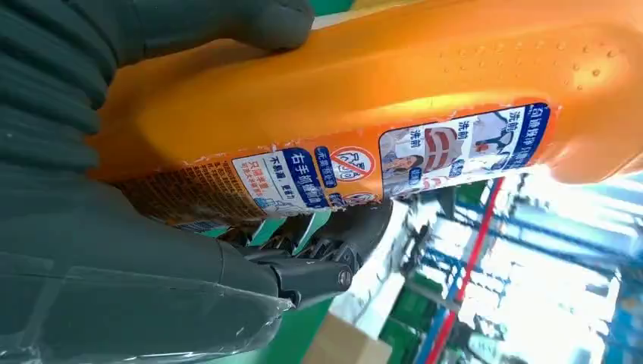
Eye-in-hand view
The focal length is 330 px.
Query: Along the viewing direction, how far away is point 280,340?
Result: That's 64.1cm.
